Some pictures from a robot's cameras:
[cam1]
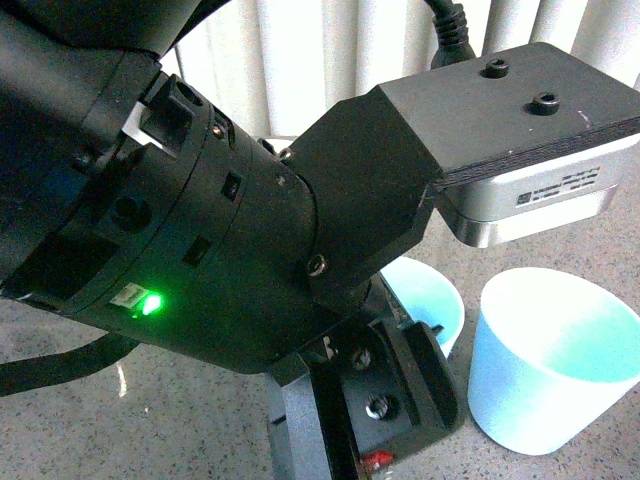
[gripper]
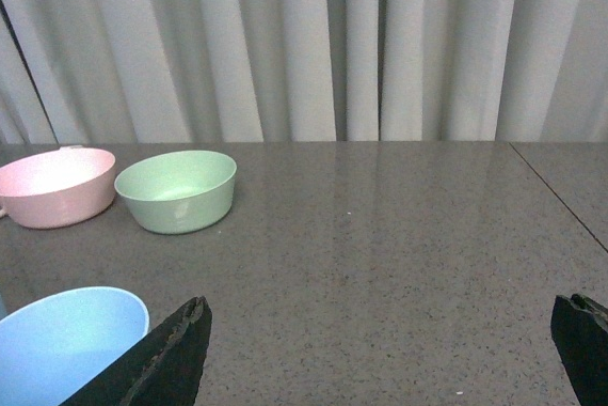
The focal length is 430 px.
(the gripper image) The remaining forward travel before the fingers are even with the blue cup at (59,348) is 7.9cm.
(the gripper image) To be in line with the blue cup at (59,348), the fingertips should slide 15.4cm left.
